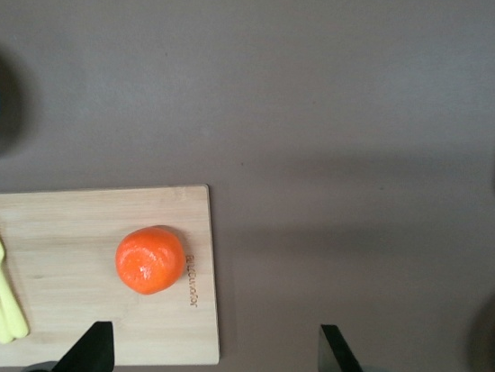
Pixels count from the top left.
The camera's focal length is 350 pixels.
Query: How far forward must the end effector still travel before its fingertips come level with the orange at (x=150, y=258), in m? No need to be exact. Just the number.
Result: 0.20
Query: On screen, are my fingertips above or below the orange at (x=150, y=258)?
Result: below
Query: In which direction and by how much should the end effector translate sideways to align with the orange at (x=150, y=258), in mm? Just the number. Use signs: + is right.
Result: -81
